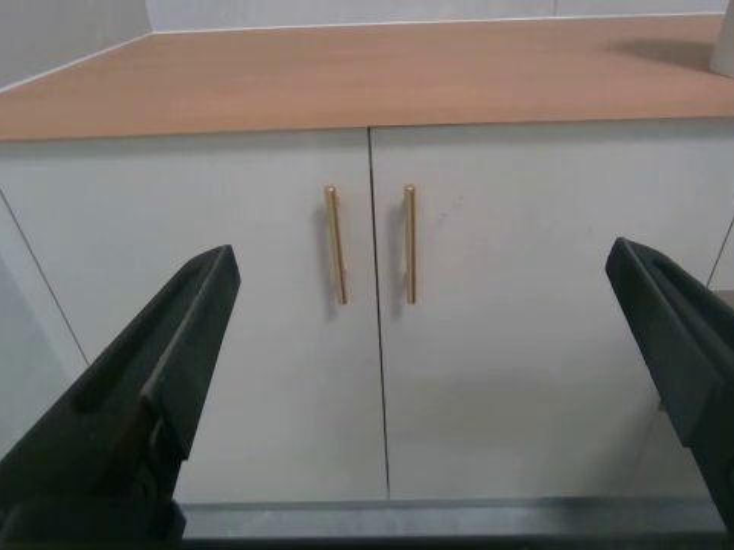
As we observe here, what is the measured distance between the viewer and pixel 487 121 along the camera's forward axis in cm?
47.0

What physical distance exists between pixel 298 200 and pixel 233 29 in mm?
603

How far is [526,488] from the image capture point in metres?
0.831

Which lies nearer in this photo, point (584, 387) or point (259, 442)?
point (584, 387)

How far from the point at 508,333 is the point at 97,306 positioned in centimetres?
51.6

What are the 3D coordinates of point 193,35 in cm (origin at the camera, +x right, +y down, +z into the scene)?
(-31.2, -43.2, 91.4)

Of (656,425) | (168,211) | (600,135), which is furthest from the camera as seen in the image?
(656,425)

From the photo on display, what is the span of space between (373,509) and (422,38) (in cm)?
83.0

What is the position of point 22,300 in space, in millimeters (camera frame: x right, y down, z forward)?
(-420, 31, 622)

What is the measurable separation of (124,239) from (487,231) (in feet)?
1.327

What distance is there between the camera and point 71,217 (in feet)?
1.830

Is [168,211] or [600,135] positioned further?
[168,211]

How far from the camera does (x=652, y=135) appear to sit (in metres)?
0.479

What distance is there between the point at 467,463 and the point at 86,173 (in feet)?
2.184

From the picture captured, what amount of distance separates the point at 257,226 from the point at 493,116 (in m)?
0.271

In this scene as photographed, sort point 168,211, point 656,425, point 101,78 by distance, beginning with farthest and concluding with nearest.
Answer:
1. point 656,425
2. point 101,78
3. point 168,211

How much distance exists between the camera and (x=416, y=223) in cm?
54.7

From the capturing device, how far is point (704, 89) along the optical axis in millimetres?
484

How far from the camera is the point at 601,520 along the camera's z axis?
2.900ft

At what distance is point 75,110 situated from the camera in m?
0.521

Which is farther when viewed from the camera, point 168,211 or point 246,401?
point 246,401

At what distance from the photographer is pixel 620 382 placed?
679 mm

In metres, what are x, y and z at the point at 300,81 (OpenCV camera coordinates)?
(-0.075, -0.222, 0.577)
